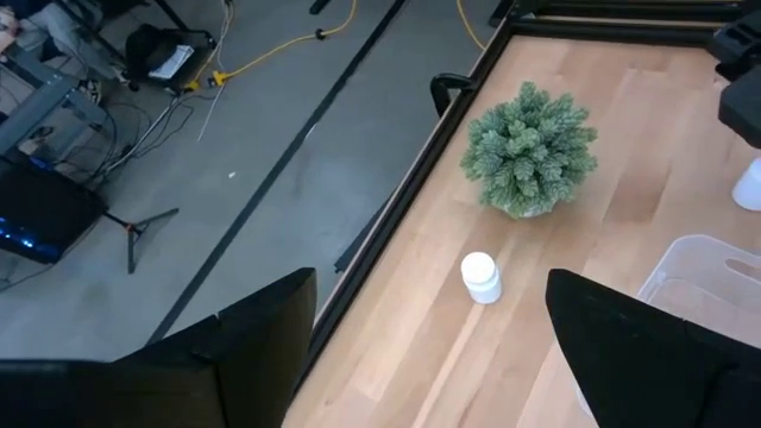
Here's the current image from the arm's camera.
Suppose a sheet of paper hides the photo's right half. Would most of the green plant be hidden?
yes
If a spotlight crossed the photo starting at the left edge, would it light the green plant after or before lighting the centre?
after
Which would need a bigger patch of clear table to be put down, the white cap at [477, 266] or the green plant?
the green plant
In a largest-first ranking, would it be wrong to place the green plant behind the white cap at [477, 266]?
yes
